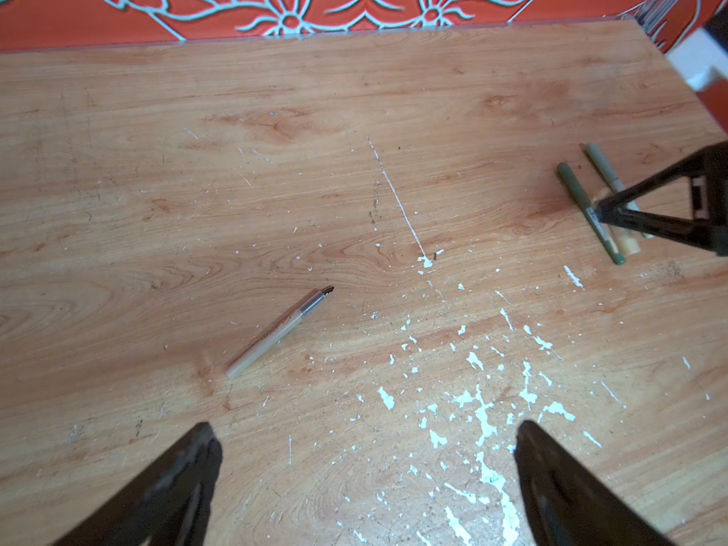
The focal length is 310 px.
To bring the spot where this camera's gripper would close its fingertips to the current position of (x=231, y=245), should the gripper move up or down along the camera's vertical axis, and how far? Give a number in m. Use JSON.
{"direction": "up", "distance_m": 0.075}

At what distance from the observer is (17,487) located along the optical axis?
9.25 inches

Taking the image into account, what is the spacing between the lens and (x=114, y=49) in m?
0.394

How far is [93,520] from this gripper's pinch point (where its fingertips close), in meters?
0.063

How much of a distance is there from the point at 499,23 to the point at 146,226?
0.632m

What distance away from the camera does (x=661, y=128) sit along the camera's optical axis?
18.45 inches

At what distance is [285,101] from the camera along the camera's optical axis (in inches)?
15.67

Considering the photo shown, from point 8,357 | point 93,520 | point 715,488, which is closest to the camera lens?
point 93,520

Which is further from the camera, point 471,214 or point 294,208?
point 471,214

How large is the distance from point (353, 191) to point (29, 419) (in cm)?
34.9

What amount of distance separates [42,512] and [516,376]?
0.409m

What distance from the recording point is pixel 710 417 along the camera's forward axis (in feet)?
1.053

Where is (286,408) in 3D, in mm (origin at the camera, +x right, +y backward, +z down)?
(-69, -276, 113)

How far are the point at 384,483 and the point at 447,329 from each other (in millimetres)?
142

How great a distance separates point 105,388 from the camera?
0.264m

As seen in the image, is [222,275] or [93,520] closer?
[93,520]

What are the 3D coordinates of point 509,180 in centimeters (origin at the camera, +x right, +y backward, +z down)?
(18.9, -39.6, -11.3)

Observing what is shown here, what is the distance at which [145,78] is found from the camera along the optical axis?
0.383 m

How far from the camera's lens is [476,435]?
0.942 ft

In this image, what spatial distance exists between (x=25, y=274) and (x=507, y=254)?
494 millimetres

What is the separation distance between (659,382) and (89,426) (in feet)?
1.777

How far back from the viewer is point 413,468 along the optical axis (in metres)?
0.272

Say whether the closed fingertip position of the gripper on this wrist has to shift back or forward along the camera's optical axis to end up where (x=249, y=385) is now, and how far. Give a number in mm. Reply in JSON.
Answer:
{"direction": "forward", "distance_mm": 181}

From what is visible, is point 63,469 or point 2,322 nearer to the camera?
point 63,469

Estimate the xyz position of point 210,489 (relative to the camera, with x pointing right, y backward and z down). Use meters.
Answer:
(-0.046, -0.093, 0.061)

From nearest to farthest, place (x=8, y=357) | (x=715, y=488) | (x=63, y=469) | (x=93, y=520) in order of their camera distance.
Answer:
(x=93, y=520) → (x=63, y=469) → (x=8, y=357) → (x=715, y=488)

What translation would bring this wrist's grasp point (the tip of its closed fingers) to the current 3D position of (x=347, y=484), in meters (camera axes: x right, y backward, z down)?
(-0.013, -0.165, 0.118)
